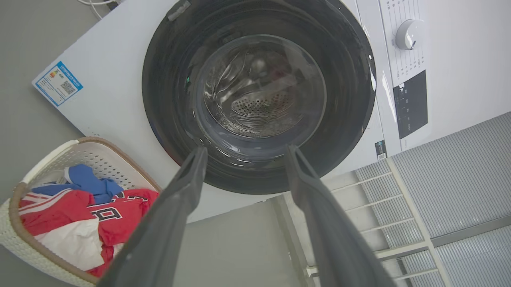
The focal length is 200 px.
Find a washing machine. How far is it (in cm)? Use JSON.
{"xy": [238, 77], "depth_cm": 46.5}
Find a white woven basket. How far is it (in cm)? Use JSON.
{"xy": [91, 152], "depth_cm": 43.9}
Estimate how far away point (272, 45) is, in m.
0.404
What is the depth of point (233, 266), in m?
0.930
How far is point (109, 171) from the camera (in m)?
0.480
